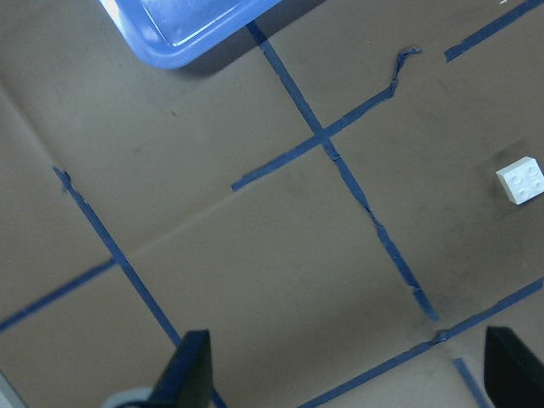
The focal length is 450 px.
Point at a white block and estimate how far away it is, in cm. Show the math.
Location: (522, 179)
Opposite edges: (504, 189), (540, 171)
Apparent size = √((540 − 504)² + (189 − 171)²) = 40 px
Actual size ≈ 3.5 cm
Depth = focal length × actual size ÷ apparent size = 450 × 3.5 ÷ 40 = 39.4 cm
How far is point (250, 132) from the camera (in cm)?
43.2
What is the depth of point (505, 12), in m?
0.41
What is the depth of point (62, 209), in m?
0.45
